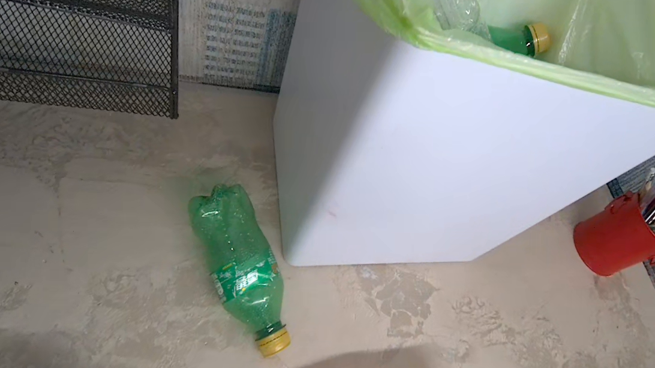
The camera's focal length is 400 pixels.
Guess the length of the green bottle at (240, 259).
approximately 15.6 centimeters

What is the distance between the camera and the green bottle at (240, 259)?
approximately 37.5 centimeters

